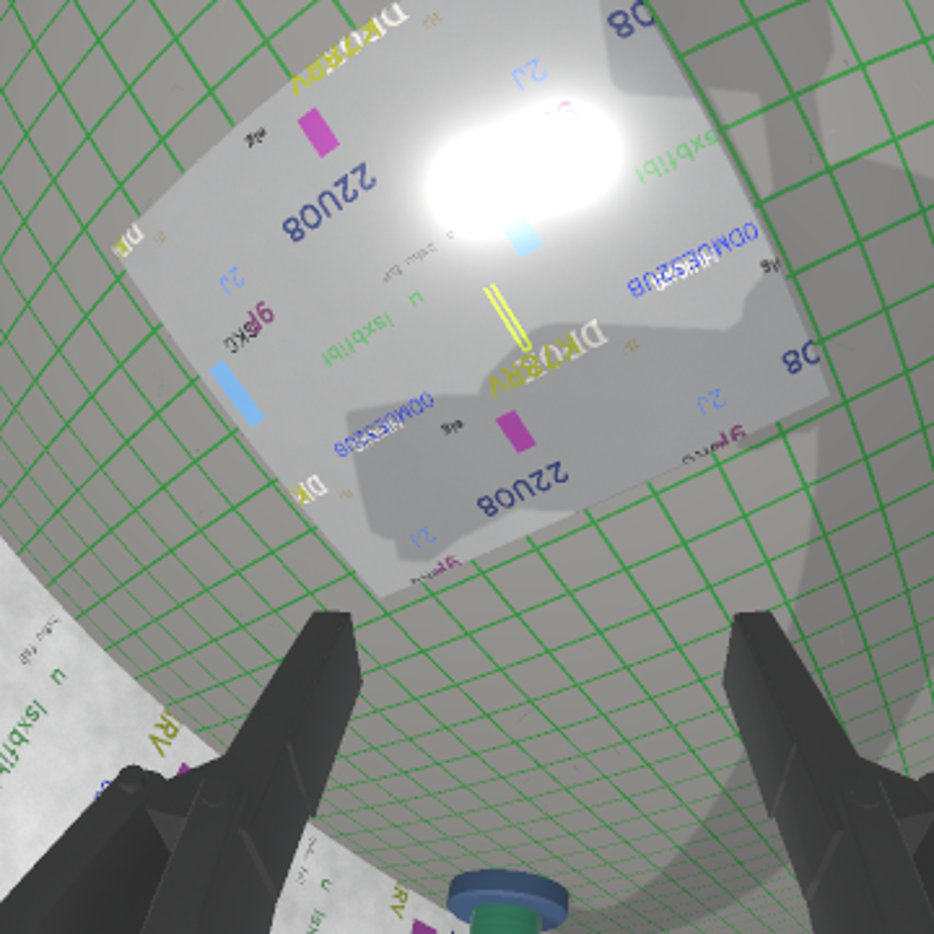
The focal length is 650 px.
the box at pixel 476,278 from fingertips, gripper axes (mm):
left by 14 / up by 72 / forward by 28
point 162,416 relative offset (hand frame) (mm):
left by 154 / up by 21 / forward by 115
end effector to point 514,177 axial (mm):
24
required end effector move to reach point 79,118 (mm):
left by 169 / up by 142 / forward by 94
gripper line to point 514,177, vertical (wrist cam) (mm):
up by 93
